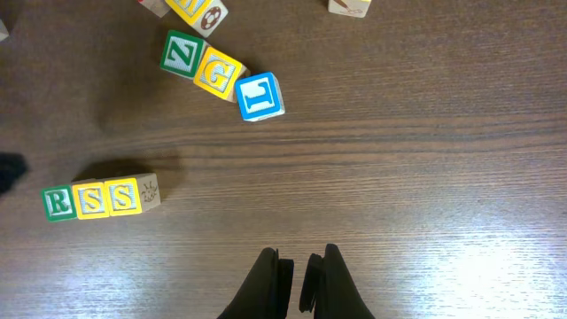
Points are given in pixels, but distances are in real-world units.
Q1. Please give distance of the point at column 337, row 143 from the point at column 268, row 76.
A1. 3.1 in

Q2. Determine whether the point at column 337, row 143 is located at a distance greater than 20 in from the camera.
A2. no

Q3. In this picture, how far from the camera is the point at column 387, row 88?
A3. 9.2 in

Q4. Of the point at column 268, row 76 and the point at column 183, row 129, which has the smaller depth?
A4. the point at column 268, row 76

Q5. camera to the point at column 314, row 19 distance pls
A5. 9.3 in

